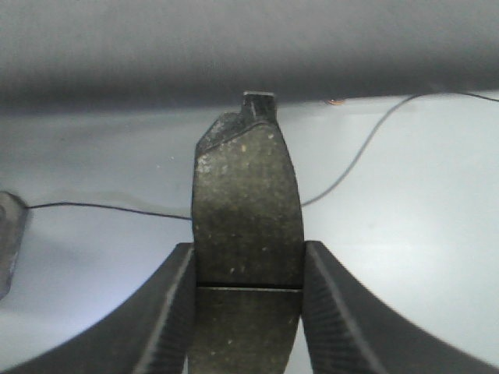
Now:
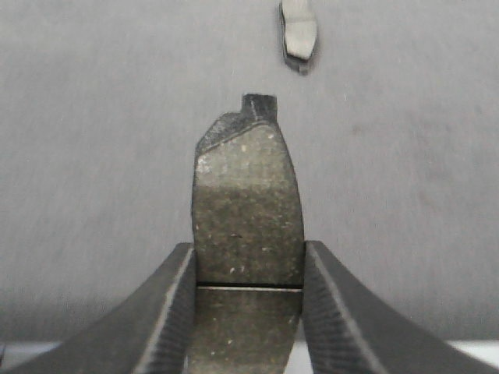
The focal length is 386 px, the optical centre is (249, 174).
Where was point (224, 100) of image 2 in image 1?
out of view
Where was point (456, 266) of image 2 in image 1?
[346, 48]
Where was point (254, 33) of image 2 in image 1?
out of view
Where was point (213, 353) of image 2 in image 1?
moved
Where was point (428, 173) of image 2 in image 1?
out of view
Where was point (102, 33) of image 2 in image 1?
out of view
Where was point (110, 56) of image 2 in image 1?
out of view
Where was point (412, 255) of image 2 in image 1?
[314, 42]
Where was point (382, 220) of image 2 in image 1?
[292, 23]
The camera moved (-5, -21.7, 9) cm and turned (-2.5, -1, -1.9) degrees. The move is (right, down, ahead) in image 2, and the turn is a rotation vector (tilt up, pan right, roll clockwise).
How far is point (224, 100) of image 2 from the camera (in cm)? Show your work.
In image 1: out of view, so can't triangulate
Estimated depth ≈ 37.0 cm
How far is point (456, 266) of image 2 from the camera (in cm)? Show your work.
In image 1: (346, 48)
Lens distortion: small
With the camera's turn undone = (346, 48) rotated by (2.5, 1, 1.9) degrees = (359, 32)
Disparity in y = 32 - 266 = -234 px
Pixels from centre = 32 - 174 = -142 px
Depth = (focal length × move down - pixels from centre × move ahead) / disparity = (386 × (-21.7) - (-142) × 9) / (-234) = (-8376.2 - (-1278)) / (-234) = -7098.2 / (-234) = 30.3 cm
